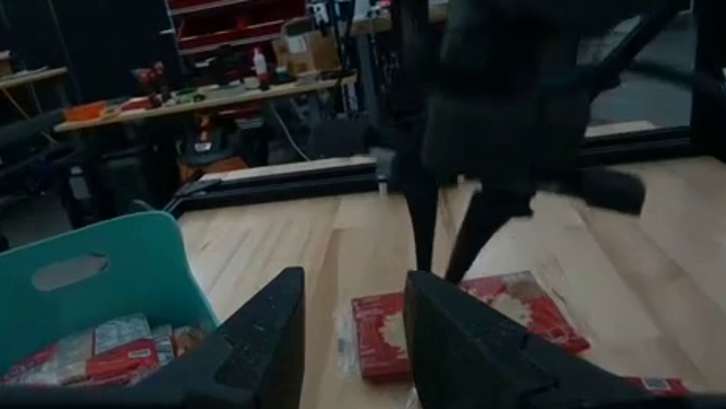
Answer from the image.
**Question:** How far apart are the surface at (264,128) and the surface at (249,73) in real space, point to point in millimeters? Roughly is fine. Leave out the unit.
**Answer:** 388

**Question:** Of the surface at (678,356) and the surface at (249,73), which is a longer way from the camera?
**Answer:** surface at (249,73)

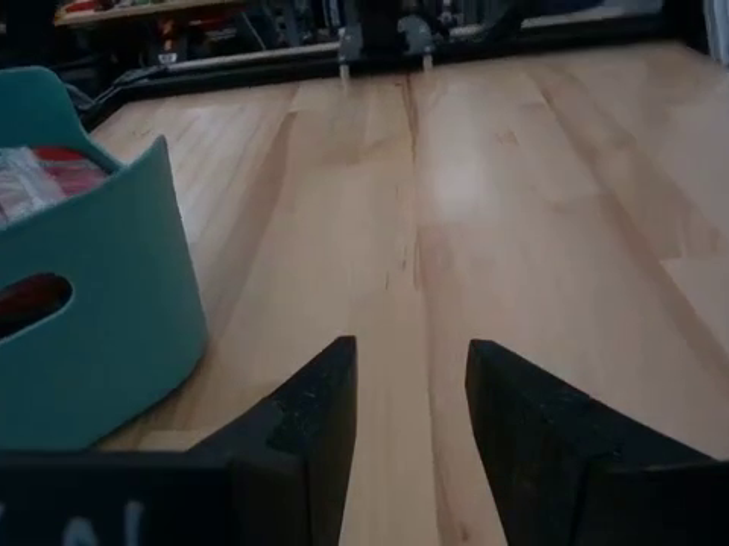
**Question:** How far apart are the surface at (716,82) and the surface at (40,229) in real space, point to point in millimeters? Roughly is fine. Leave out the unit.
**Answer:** 580

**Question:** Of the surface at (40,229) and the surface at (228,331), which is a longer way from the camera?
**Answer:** surface at (228,331)

